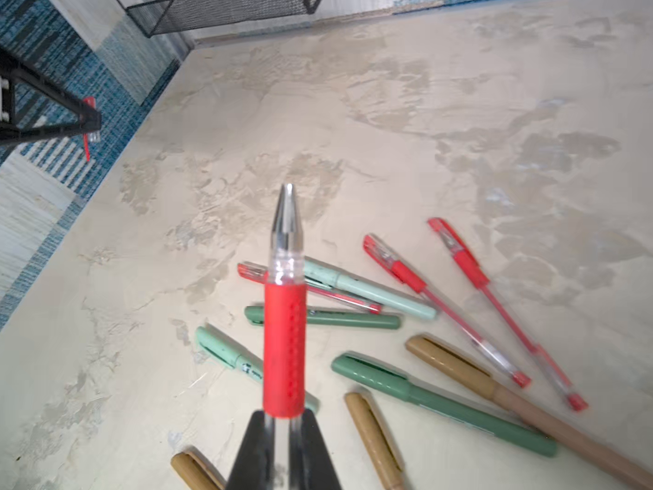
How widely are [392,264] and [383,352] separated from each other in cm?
6.7

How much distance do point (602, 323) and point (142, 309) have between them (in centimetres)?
40.5

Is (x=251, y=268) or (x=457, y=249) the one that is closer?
(x=457, y=249)

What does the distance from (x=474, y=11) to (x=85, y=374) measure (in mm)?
595

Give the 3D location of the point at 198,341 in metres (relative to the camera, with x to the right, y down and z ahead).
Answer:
(-0.126, 0.089, 0.291)

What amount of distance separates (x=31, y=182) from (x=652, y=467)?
0.740 metres

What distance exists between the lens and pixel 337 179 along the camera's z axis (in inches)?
13.52

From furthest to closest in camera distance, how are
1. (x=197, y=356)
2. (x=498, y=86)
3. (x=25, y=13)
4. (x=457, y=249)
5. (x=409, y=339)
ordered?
(x=25, y=13)
(x=498, y=86)
(x=197, y=356)
(x=457, y=249)
(x=409, y=339)

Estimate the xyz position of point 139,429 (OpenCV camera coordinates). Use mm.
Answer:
(-180, 166, 273)

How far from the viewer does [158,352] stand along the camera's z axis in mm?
306

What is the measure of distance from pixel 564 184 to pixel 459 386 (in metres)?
0.170

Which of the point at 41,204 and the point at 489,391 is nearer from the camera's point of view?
the point at 489,391

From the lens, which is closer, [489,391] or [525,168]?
[489,391]

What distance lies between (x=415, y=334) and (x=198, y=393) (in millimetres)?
199

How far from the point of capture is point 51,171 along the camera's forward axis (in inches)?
18.80

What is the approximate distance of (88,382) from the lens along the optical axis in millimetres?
313

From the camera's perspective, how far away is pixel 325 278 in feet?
0.925

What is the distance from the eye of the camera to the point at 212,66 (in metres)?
0.545

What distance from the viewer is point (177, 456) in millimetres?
242

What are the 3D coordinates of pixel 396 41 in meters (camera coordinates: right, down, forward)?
(0.084, -0.239, 0.419)

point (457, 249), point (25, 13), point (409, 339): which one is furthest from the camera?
point (25, 13)

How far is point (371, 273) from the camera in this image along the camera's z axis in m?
0.284

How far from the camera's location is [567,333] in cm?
23.0
